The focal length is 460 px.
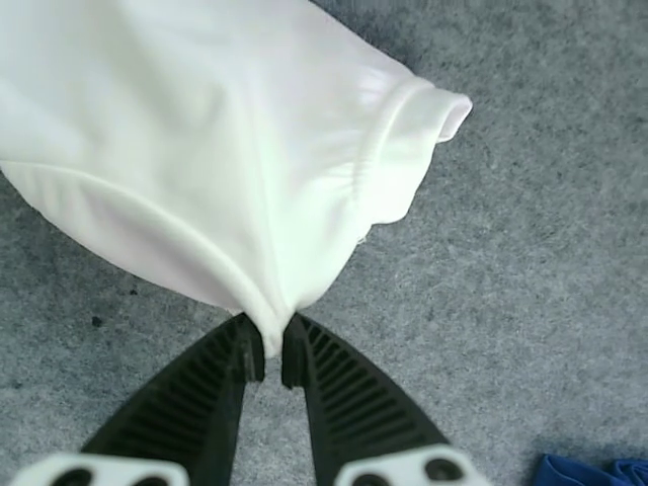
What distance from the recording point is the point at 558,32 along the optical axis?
0.25 m

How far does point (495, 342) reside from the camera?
272mm

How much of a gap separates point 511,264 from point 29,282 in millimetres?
266

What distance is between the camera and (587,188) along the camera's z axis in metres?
0.26

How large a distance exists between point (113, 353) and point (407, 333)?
0.17m

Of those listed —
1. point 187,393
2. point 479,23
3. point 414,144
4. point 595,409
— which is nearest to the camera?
point 187,393

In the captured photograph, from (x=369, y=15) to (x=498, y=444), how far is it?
0.26m

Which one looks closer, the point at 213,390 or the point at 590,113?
the point at 213,390

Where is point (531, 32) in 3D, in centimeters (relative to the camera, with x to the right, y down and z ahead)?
(11.4, -11.0, 24.8)

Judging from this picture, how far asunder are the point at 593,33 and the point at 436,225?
0.13 m

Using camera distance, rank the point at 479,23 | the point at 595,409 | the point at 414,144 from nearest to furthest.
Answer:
1. the point at 414,144
2. the point at 479,23
3. the point at 595,409

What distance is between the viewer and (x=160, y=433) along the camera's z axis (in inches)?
3.29

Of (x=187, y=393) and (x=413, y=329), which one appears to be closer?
(x=187, y=393)

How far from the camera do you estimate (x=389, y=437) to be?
0.275 feet

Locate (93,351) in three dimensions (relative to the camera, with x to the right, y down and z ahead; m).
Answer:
(-0.124, 0.063, 0.256)

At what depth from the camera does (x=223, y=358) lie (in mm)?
106

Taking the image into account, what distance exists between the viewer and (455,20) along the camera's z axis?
9.59 inches

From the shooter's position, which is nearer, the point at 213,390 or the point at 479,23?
the point at 213,390

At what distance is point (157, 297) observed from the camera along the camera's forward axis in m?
0.25

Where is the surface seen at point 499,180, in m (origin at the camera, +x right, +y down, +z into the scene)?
(0.102, -0.032, 0.258)

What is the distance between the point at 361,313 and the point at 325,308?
0.02 m

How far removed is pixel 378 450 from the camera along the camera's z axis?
3.20 inches

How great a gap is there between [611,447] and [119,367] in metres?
0.30
